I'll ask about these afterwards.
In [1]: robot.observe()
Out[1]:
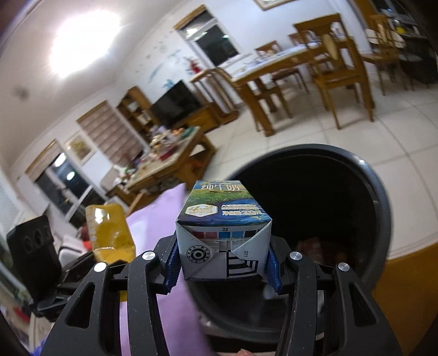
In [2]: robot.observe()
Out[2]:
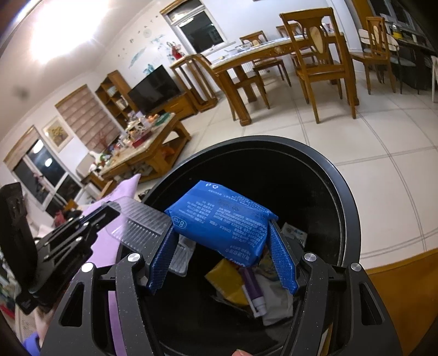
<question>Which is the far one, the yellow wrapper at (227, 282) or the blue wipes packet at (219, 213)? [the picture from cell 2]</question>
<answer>yellow wrapper</answer>
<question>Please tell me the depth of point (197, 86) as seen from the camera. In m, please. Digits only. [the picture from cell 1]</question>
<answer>2.84</answer>
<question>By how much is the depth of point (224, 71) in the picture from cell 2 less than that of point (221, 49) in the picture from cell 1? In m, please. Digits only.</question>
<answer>1.10</answer>
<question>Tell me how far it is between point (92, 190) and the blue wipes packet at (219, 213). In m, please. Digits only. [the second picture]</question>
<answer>3.33</answer>
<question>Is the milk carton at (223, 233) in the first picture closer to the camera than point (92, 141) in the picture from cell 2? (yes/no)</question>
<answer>yes</answer>
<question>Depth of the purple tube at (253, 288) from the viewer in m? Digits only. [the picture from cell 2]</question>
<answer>0.28</answer>
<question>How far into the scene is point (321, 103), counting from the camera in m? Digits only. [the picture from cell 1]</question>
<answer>1.66</answer>
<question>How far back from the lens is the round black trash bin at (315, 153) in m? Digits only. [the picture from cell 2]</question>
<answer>0.16</answer>
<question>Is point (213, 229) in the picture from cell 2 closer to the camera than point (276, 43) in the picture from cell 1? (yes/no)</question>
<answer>yes</answer>
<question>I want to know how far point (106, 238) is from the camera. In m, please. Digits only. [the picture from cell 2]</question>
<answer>0.24</answer>
